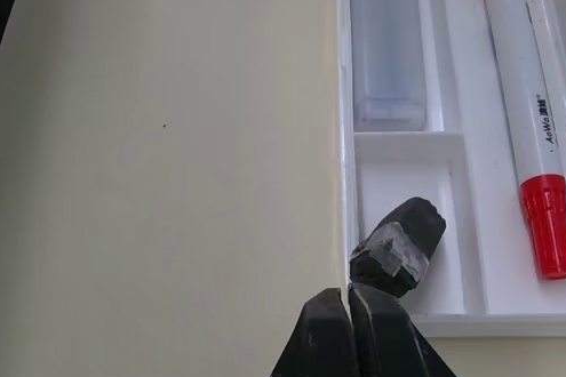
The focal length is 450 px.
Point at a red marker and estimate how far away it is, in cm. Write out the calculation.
Pixel: (541, 177)
Edge pixels: (512, 132), (553, 124)
Apparent span = √((553 − 512)² + (132 − 124)²) = 42 px
Physical span ≈ 1.4 cm
Depth = focal length × physical span ÷ apparent span = 450 × 1.4 ÷ 42 = 15.0 cm
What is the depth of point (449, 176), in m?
0.158
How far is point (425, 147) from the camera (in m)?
0.158
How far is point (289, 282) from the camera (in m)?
0.149
